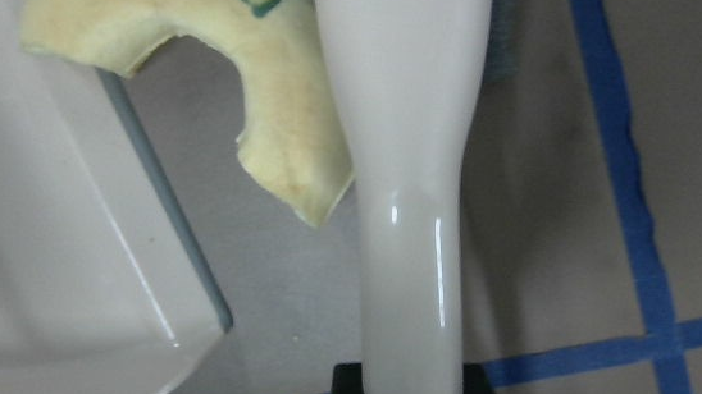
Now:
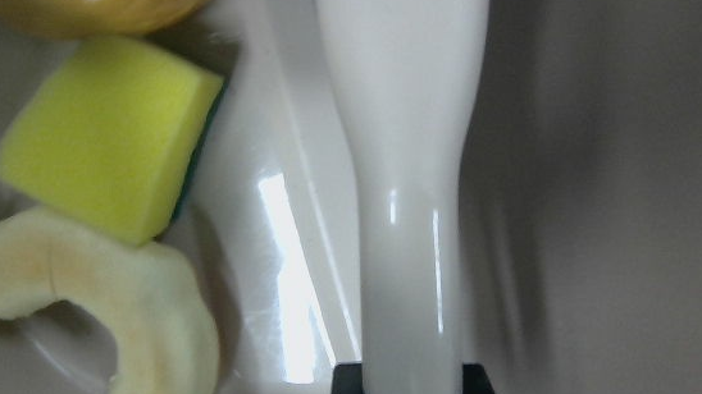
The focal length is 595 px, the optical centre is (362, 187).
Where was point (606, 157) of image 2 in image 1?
hidden
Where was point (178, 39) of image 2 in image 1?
out of view
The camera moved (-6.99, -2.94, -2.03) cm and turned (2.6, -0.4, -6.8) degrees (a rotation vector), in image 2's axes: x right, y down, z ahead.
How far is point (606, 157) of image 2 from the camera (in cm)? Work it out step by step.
Match in image 1: hidden, so can't triangulate
Estimated depth ≈ 19.6 cm
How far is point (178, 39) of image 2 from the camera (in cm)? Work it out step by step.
Match in image 1: out of view, so can't triangulate
Estimated depth ≈ 21.1 cm
